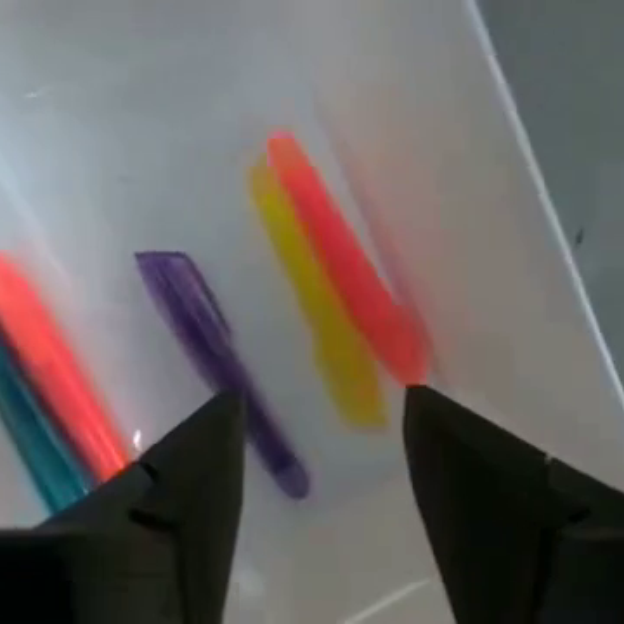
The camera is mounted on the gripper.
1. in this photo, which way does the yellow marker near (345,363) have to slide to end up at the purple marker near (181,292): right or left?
Left
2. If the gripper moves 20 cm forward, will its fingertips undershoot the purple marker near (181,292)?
No
